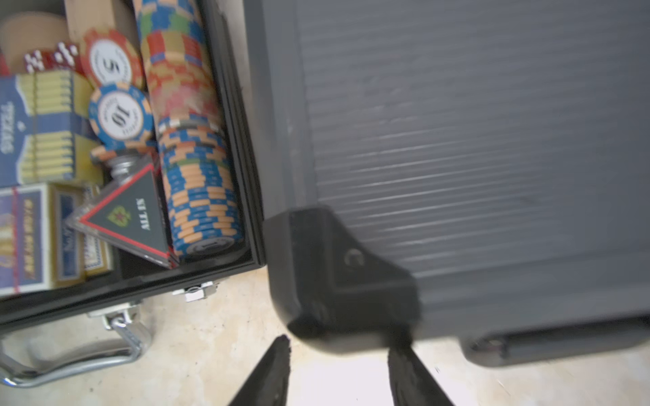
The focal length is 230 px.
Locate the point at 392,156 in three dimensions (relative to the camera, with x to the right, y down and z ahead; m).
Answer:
(0.022, -0.018, 0.082)

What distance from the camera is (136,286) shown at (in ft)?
0.459

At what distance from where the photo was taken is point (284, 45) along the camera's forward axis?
8.7 cm

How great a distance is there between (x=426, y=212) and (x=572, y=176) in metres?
0.055

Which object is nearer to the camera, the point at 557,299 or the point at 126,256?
the point at 557,299

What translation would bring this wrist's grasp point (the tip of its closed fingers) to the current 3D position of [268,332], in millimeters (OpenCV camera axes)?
(-45, 32, 69)

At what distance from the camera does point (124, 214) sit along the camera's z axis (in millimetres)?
144

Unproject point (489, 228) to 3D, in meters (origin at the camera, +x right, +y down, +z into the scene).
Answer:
(0.054, 0.005, 0.077)

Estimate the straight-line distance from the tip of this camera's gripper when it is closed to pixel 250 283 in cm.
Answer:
9.4

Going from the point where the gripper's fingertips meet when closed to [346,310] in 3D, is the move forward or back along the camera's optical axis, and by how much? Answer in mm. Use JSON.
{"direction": "back", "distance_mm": 23}

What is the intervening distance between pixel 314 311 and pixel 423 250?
0.040m

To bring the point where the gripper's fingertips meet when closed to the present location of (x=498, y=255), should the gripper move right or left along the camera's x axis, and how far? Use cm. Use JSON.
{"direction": "right", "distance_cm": 5.6}

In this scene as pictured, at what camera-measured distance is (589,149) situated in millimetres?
83

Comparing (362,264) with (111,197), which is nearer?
(362,264)

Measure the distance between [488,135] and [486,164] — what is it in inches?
0.43

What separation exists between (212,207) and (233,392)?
0.126m

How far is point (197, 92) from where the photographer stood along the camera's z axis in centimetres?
14.1

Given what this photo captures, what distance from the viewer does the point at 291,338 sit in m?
0.164

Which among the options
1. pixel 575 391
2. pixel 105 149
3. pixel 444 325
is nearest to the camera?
pixel 444 325

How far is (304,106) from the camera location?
84 mm

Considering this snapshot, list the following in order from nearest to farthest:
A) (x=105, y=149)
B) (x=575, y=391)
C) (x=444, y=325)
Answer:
(x=444, y=325) → (x=105, y=149) → (x=575, y=391)

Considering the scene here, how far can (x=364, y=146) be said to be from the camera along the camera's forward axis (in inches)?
3.24

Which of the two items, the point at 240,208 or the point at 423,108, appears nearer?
the point at 423,108

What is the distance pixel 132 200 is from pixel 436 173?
0.575ft

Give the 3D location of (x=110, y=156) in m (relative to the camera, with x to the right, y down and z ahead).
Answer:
(-0.130, -0.030, 0.134)

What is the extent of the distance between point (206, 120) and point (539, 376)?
0.902ft

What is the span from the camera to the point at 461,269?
0.074m
